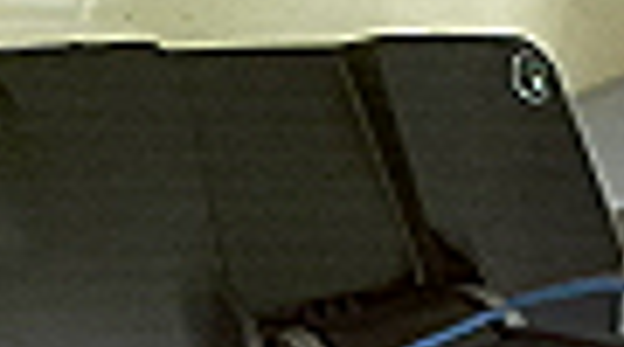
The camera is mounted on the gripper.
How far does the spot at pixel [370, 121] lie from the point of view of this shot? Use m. 0.591 m
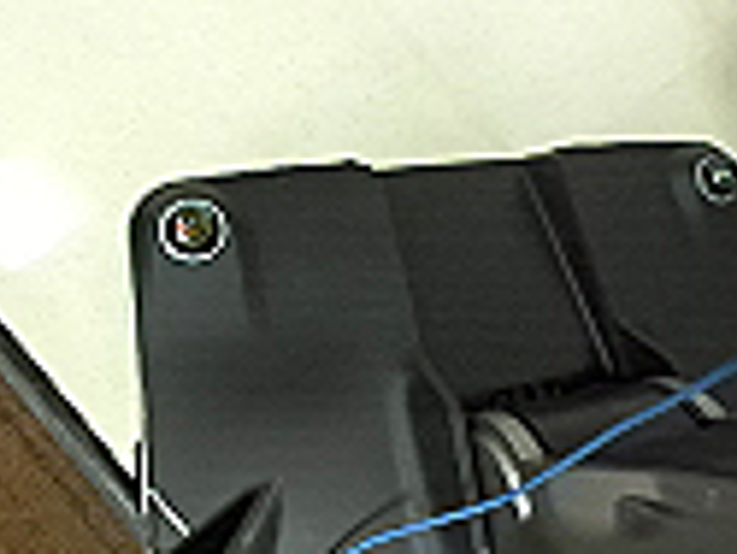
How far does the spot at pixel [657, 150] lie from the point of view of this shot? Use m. 0.575 m
